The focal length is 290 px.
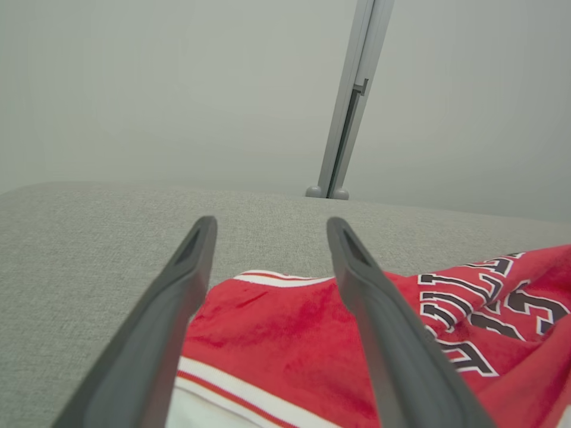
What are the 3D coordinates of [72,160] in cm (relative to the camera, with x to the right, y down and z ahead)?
(-53.7, -13.6, 71.1)

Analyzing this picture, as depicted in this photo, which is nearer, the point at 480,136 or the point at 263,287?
the point at 263,287

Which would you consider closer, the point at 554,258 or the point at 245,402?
the point at 245,402

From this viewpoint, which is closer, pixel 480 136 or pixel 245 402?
pixel 245 402

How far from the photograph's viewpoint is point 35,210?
32.6cm

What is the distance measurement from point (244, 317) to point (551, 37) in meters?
0.819

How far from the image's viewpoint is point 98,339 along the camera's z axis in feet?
0.638

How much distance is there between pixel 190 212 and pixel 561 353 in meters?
0.354

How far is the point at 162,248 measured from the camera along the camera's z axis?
28.2 cm

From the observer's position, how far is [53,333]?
194mm

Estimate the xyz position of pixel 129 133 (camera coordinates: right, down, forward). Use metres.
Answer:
(-0.370, -0.191, 0.675)

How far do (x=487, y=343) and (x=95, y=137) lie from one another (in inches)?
31.96

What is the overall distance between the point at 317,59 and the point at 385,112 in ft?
0.636

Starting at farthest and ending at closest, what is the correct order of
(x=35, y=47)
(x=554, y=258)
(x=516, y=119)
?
(x=516, y=119) > (x=35, y=47) > (x=554, y=258)

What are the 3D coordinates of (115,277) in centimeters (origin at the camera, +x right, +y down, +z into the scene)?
(-14.3, 5.4, 24.3)

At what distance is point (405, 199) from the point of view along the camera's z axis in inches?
30.74

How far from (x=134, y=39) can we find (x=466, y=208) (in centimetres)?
90.0

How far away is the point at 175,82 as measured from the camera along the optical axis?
24.26 inches

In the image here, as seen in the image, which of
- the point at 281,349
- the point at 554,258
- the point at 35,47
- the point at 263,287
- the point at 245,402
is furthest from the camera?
the point at 35,47

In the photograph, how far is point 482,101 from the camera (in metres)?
0.647

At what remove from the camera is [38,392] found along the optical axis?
0.162 meters

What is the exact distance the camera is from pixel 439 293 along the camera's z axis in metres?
0.214

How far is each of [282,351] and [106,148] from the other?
2.334 feet
